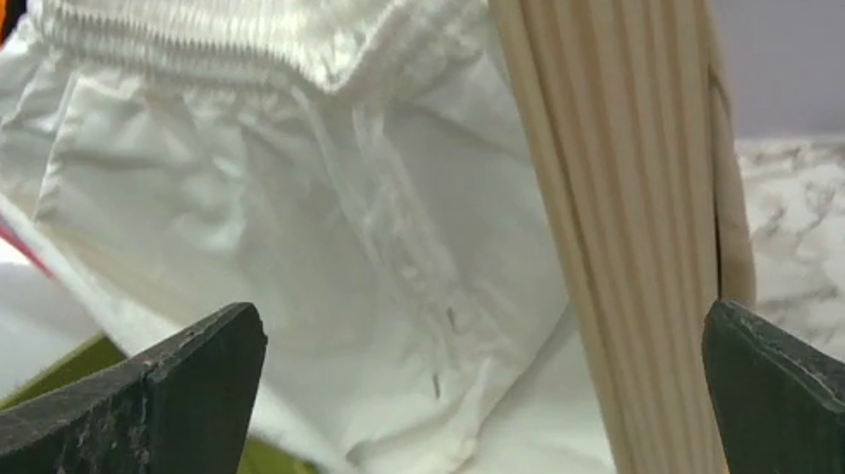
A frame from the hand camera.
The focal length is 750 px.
[request] Is the waistband located at (387,11) located at the right of the gripper, in this picture? (yes/no)
[reply] no
[request] Distance from the jaw tips to the waistband located at (387,11) along the approach axis?
[reply] 21.5 cm
